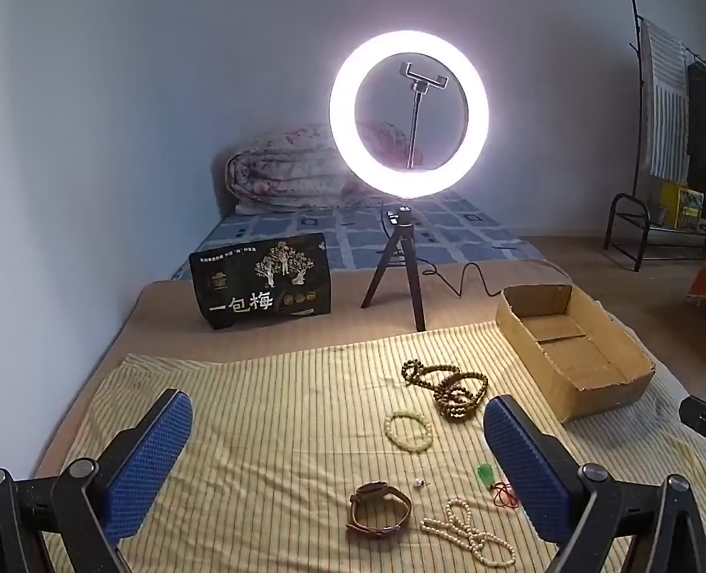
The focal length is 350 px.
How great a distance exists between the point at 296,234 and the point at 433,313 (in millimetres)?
585

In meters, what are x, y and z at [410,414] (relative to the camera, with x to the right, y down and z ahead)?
(0.072, 0.155, 0.407)

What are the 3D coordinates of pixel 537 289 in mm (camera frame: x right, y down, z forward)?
(327, 3, 567)

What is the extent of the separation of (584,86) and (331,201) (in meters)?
1.751

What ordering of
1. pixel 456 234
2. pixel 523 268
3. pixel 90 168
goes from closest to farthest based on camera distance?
1. pixel 90 168
2. pixel 523 268
3. pixel 456 234

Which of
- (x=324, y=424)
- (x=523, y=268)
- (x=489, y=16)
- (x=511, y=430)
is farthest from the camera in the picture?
(x=489, y=16)

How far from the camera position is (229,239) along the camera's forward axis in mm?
1070

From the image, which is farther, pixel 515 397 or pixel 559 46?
pixel 559 46

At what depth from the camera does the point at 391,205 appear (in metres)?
1.346

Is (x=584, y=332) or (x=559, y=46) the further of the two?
(x=559, y=46)

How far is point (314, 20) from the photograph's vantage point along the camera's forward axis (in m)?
1.377

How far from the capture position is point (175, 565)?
0.729ft

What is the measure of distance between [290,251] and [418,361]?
0.277 meters

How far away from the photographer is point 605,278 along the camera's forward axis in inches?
57.36

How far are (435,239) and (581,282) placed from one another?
0.952 metres

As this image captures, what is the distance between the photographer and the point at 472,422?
0.391m

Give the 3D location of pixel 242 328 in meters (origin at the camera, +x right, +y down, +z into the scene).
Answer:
(-0.192, 0.073, 0.591)

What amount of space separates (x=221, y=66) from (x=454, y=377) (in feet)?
4.768

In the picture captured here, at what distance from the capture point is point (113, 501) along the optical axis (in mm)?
56

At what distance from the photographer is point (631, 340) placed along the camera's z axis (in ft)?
1.345

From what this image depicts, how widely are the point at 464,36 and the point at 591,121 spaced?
94.6cm

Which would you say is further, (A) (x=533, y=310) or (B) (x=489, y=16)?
(B) (x=489, y=16)

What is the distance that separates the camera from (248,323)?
607 mm
